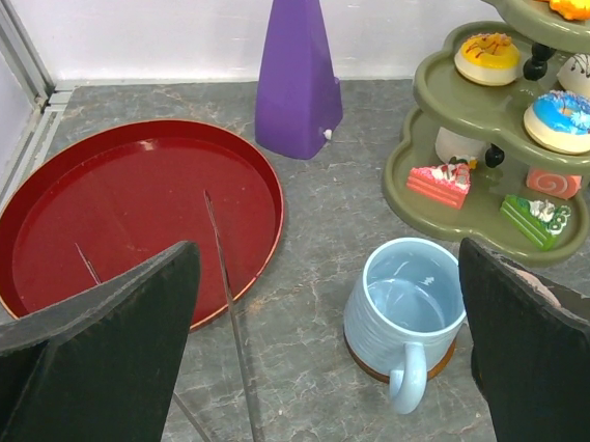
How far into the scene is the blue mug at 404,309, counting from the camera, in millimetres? about 440 mm
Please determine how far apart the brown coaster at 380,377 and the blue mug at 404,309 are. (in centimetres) about 7.0 cm
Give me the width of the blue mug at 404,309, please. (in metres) about 0.089 m
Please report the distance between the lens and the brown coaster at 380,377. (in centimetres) about 40.1 cm
